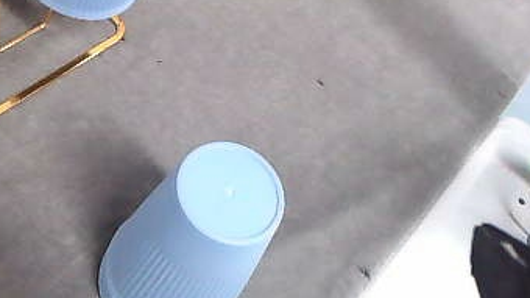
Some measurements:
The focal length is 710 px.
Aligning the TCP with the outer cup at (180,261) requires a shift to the left.
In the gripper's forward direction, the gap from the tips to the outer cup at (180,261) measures 19.3 centimetres.
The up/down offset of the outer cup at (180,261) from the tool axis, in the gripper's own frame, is 13.8 centimetres down.
